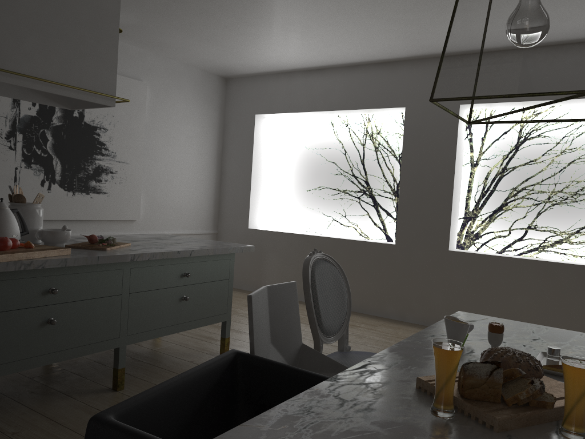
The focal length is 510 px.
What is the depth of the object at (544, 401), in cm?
117.5
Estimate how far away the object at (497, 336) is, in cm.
165.0
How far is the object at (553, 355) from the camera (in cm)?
154.5
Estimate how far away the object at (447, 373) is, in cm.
113.2
